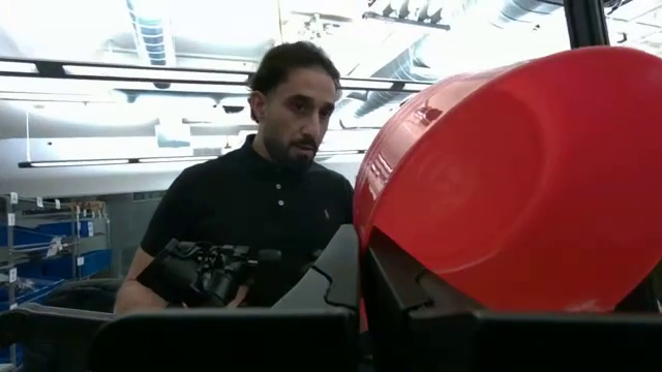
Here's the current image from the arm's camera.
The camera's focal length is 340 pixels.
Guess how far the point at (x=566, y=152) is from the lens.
13.8 centimeters
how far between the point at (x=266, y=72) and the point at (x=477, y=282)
66.9 centimeters
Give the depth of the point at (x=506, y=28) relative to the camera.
288.6 centimeters
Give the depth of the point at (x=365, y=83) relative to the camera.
313.8 centimeters
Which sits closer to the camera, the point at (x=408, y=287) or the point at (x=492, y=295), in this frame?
the point at (x=408, y=287)
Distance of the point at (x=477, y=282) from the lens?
15.6 centimeters
